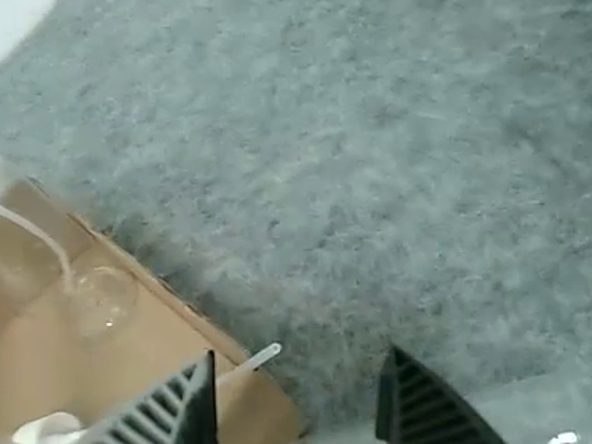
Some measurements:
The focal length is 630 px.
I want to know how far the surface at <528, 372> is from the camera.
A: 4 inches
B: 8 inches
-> B: 8 inches
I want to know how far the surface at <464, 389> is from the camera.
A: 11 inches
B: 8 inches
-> B: 8 inches
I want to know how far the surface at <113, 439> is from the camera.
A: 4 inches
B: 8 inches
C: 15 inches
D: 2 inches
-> A: 4 inches
